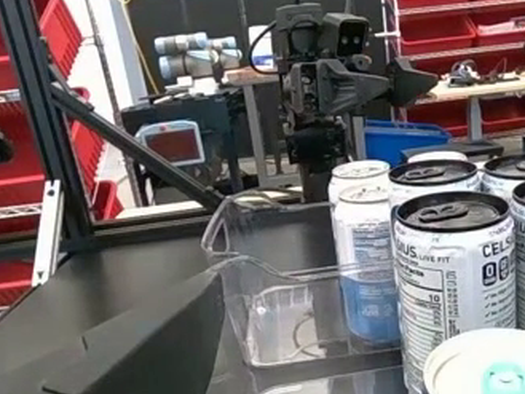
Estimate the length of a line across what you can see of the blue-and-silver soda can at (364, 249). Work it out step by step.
True size: about 13.1 cm
Edge pixels: (359, 186), (373, 344)
Size in pixels = sqrt((373 - 359)^2 + (344 - 186)^2) = 159 px
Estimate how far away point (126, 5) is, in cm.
303.4
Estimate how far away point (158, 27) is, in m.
3.093
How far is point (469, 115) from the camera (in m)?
2.889
